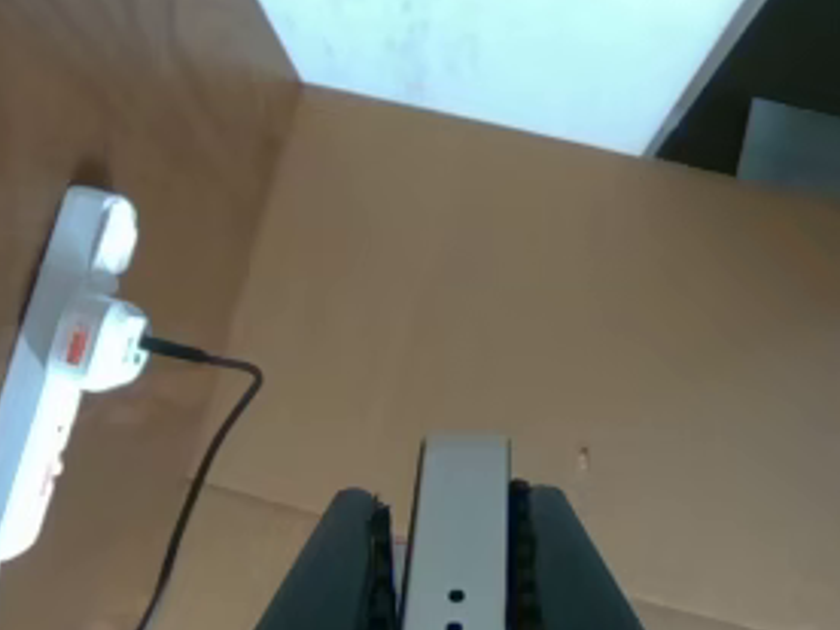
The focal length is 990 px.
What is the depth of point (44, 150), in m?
0.526
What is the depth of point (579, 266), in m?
0.958
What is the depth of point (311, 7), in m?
0.818
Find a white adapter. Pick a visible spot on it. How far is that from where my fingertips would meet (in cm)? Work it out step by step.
Where the fingertips would meet: at (441, 543), depth ≈ 9.5 cm
White adapter: at (74, 348), depth ≈ 52.3 cm
Ahead = object depth − fingertip depth = 52.3 − 9.5 = 42.8 cm
Right of the fingertips ≈ -19.9 cm
Down from the fingertips ≈ 4.8 cm
Distance = √(ahead² + right² + down²) = √(42.8² + (-19.9)² + 4.8²) = 47.4 cm
